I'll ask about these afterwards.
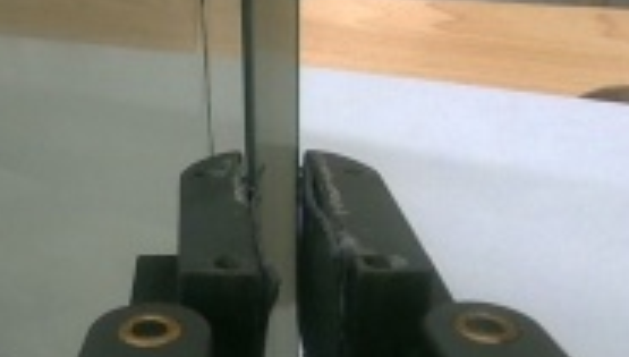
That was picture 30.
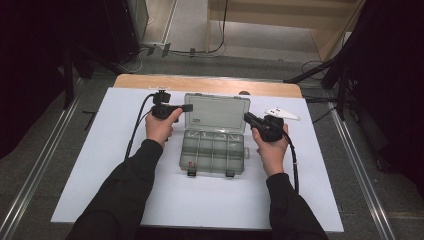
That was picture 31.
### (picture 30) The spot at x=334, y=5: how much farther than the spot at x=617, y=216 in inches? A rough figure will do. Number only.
7

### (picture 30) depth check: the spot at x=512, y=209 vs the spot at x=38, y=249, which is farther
spot at x=512, y=209

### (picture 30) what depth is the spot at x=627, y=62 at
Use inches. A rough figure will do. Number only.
13

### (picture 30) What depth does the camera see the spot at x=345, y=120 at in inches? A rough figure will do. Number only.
12

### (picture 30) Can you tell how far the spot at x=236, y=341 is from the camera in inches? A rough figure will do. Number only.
3

